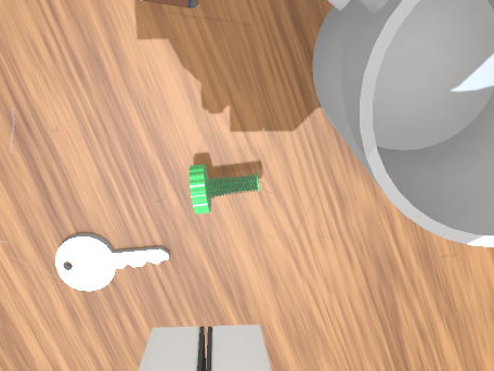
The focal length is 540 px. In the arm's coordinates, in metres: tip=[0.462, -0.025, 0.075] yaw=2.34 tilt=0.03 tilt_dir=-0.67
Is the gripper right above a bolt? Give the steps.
Bolt: pixel (216, 187)
Going straight down, the gripper lands at: (223, 192)
Gap right in the image ≈ -0.003 m
Gap up in the image ≈ 0.003 m
Image right, in the arm's axes = (cos(yaw), sin(yaw)) = (cos(2.34), sin(2.34)) = (-0.696, 0.718)
Image up, in the arm's axes = (-sin(yaw), cos(yaw)) = (-0.718, -0.696)
Move = gap right × image right + gap up × image up = -0.003 × (-0.696, 0.718) + 0.003 × (-0.718, -0.696) = (0.000, -0.004) m
Target = tip + move = (0.462, -0.025) + (0.000, -0.004) = (0.462, -0.029) m
Length of the move = √(0.000² + (-0.004)²) = 0.004 m
Lined up (within 0.02 m)? 0.004 < 0.02, so yes
